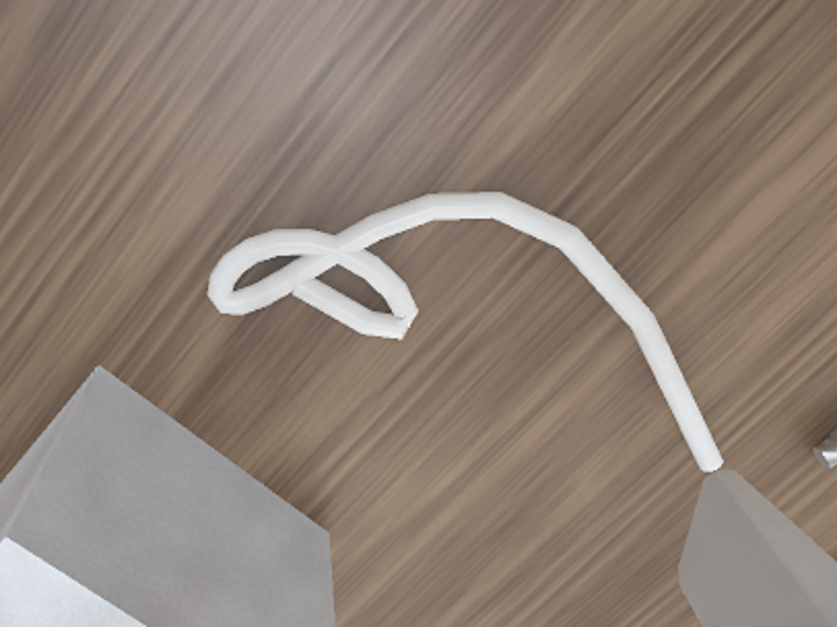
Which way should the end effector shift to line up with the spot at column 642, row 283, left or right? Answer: right
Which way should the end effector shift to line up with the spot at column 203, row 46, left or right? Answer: left
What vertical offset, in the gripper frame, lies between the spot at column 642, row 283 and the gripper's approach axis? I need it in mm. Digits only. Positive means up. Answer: 3
